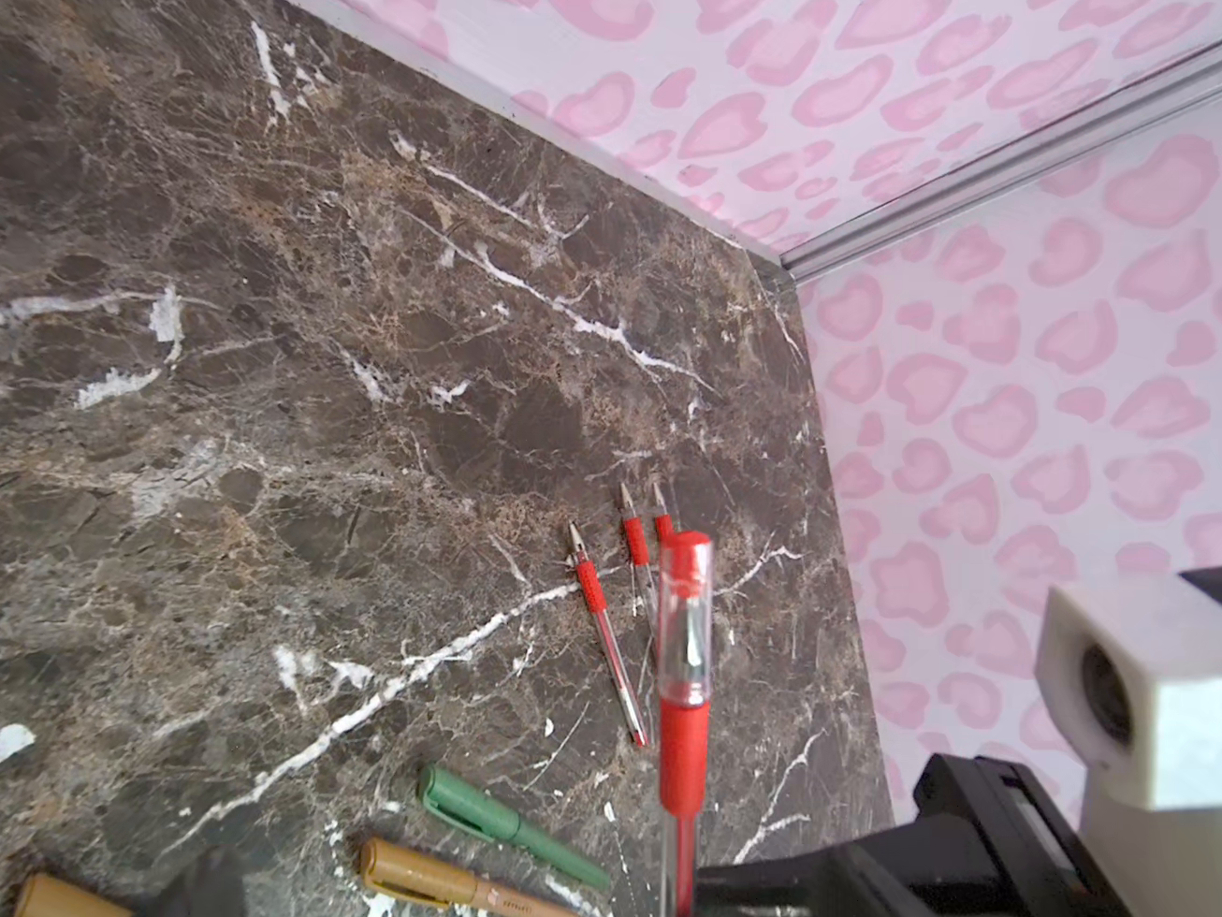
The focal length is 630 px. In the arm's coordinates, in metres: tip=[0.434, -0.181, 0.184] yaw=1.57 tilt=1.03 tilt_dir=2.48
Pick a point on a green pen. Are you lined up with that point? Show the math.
Green pen: pixel (453, 796)
Going straight down, the gripper lands at: (166, 785)
Error right in the image ~ 0.114 m
Error up in the image ~ -0.013 m
Image right, in the arm's axes = (cos(yaw), sin(yaw)) = (cos(1.57), sin(1.57)) = (0.001, 1.000)
Image up, in the arm's axes = (-sin(yaw), cos(yaw)) = (-1.000, 0.001)
Move = error right * image right + error up * image up = 0.114 * (0.001, 1.000) + (-0.013) * (-1.000, 0.001) = (0.013, 0.114) m
New position = tip + move = (0.434, -0.181) + (0.013, 0.114) = (0.447, -0.067) m
Length of the move = sqrt(0.013**2 + 0.114**2) = 0.115 m
Lined up (within 0.02 m)? 0.115 >= 0.02, so no
